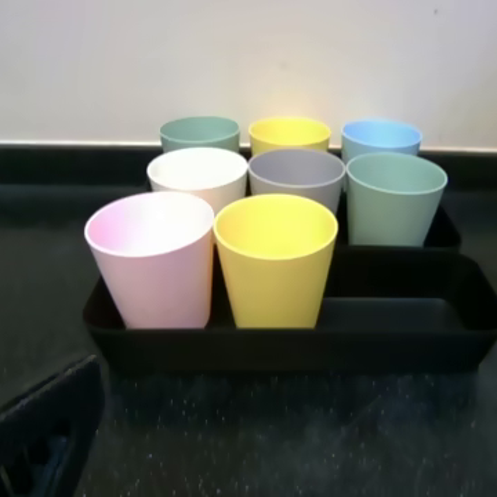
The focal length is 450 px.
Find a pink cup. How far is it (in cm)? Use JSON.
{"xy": [149, 229], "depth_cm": 29.1}
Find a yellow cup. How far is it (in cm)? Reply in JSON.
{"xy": [275, 228], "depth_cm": 30.2}
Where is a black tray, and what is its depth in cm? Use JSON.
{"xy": [413, 312], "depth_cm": 33.8}
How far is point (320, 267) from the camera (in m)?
0.26
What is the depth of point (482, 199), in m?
0.49
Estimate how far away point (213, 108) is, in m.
0.46
